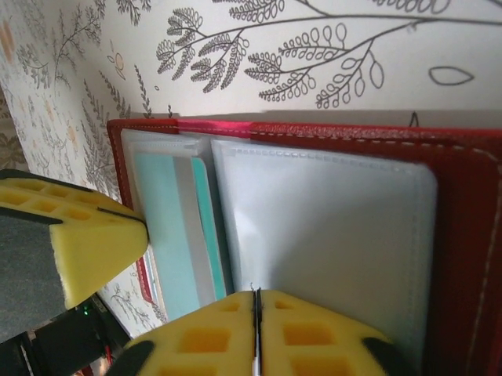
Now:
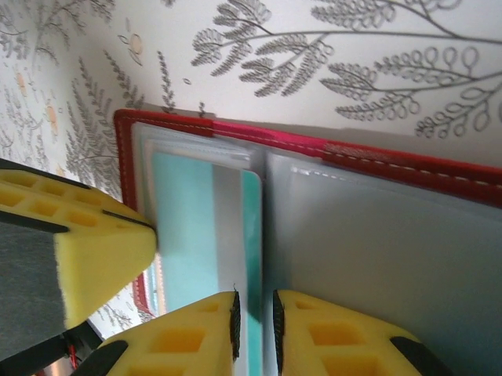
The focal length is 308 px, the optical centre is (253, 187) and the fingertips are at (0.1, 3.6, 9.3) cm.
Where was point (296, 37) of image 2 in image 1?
[222, 36]
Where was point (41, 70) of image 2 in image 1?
[60, 95]
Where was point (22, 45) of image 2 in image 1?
[46, 75]
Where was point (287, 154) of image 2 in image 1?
[226, 139]
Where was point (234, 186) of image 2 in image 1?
[189, 173]
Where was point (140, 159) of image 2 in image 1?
[128, 162]
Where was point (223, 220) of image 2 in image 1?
[187, 206]
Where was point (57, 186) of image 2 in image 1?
[62, 190]
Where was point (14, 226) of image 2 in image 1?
[15, 219]
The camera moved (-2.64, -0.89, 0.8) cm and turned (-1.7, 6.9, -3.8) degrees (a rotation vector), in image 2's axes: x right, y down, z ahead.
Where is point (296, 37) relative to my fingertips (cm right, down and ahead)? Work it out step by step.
Same point in image 1: (222, 36)
Lens distortion: small
Corrected for the turn = (222, 36) rotated by (1.7, -6.9, 3.8) degrees = (194, 19)
Disparity in x = 194 - 296 = -102 px
Pixels from centre = 194 - 253 = -59 px
Depth = (focal length · move right - pixels from centre · move ahead) / disparity = (308 · (-2.64) - (-59) · 0.8) / (-102) = (-813.12 - (-47.2)) / (-102) = -765.92 / (-102) = 7.5 cm
Right of the camera = (x - centre x) · depth / focal length = (296 - 253) · 7.5 / 308 = 1.0 cm
Down from the camera = (y - centre y) · depth / focal length = (37 - 187) · 7.5 / 308 = -3.7 cm
From the fingertips = (right, down, depth) - fingertips = (1.0, -3.7, 7.5) - (0.1, 3.6, 9.3) = (0.9, -7.3, -1.8) cm
Is that point where the fingertips would close? no
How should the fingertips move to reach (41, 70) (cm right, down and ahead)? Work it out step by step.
Same point in image 1: (60, 95)
Lens distortion: small
Corrected for the turn = (60, 95) rotated by (1.7, -6.9, 3.8) degrees = (9, 61)
Disparity in x = 9 - 41 = -32 px
Pixels from centre = 9 - 253 = -244 px
Depth = (focal length · move right - pixels from centre · move ahead) / disparity = (308 · (-2.64) - (-244) · 0.8) / (-32) = (-813.12 - (-195.2)) / (-32) = -617.92 / (-32) = 19.3 cm
Right of the camera ≈ -13.5 cm
Down from the camera ≈ -7.5 cm
From the fingertips = (right, down, depth) - fingertips = (-13.5, -7.5, 19.3) - (0.1, 3.6, 9.3) = (-13.6, -11.1, 10.0) cm
Is that point where the fingertips would close? no
